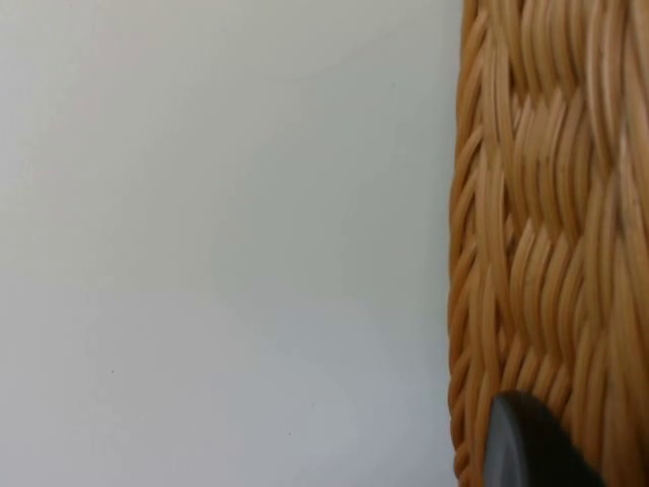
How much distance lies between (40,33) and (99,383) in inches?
4.98

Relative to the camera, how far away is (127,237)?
233mm

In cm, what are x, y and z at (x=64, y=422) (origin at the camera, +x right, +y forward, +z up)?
(-9.9, 23.5, -6.3)

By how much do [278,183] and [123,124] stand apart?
62 millimetres

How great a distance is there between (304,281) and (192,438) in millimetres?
78

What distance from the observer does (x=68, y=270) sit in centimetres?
22.8

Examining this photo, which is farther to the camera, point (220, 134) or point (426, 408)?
point (426, 408)

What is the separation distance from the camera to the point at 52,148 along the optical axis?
0.723 ft

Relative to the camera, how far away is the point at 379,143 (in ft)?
0.863

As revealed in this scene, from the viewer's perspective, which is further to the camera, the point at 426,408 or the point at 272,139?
the point at 426,408

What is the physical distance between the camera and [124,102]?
226mm

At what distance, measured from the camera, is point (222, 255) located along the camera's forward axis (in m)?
0.247

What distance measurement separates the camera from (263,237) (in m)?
0.251

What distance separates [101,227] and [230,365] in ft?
0.244

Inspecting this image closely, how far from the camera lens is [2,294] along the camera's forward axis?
22.2 cm

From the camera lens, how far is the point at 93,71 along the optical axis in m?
0.221

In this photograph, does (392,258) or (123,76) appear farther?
(392,258)

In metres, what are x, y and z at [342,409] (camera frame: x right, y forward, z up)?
(0.006, 0.275, -0.068)

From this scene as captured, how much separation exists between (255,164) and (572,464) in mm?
182

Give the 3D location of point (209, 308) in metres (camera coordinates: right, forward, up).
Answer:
(-0.047, 0.248, -0.021)

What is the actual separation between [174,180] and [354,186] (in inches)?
2.90
